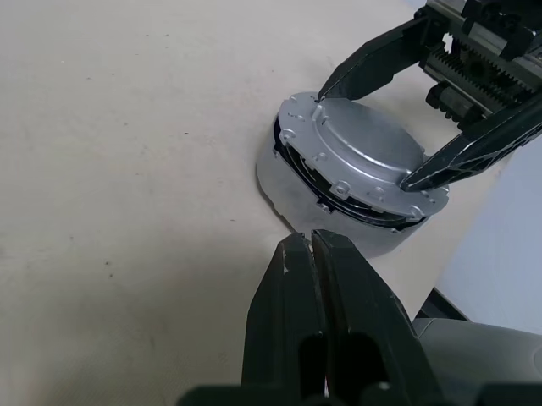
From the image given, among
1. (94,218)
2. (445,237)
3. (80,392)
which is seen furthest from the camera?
(445,237)

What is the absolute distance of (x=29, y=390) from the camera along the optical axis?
0.091 meters

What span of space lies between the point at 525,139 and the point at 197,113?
0.498 ft

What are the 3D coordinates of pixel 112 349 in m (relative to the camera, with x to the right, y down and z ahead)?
(-0.050, 0.046, 0.103)

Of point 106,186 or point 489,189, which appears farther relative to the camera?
point 489,189

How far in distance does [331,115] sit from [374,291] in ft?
0.359

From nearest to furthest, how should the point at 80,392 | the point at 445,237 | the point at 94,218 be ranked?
1. the point at 80,392
2. the point at 94,218
3. the point at 445,237

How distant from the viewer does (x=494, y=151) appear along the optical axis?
13.1cm

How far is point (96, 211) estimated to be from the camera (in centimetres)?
12.7

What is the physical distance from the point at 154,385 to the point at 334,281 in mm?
71

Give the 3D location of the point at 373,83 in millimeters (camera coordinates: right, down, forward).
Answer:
(56, -66, 180)

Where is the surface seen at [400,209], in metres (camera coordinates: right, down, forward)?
(0.053, 0.002, 0.135)

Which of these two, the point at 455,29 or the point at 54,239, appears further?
the point at 455,29

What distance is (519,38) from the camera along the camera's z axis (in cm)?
13.3

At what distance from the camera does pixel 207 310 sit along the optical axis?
4.71 inches

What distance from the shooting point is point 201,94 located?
7.30 inches

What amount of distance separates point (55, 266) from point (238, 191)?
7.9 cm

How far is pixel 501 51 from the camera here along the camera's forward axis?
14.0cm

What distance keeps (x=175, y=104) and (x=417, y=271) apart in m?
0.151

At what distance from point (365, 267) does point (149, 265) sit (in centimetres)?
8.2

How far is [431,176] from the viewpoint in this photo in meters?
0.136

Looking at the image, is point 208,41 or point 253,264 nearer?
point 253,264

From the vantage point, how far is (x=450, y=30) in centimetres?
15.5
